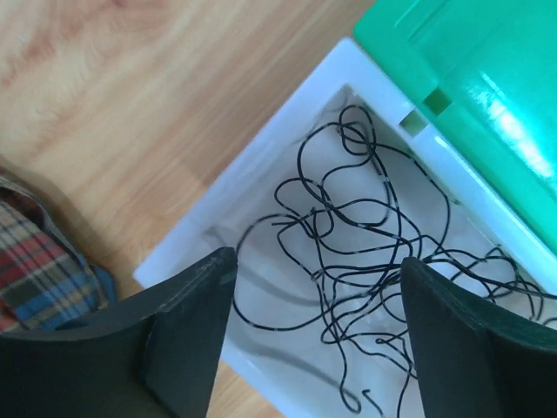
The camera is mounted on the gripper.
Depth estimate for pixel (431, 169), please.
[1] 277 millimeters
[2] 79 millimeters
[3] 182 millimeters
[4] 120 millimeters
[4]
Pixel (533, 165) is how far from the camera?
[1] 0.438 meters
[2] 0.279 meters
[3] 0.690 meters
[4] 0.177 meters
[4]
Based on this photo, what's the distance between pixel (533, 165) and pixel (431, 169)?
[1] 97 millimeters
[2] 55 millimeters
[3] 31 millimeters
[1]
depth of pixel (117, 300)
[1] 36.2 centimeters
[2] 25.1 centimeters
[2]
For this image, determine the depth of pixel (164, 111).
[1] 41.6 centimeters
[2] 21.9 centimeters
[2]
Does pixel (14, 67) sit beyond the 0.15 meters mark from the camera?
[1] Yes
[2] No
[1]
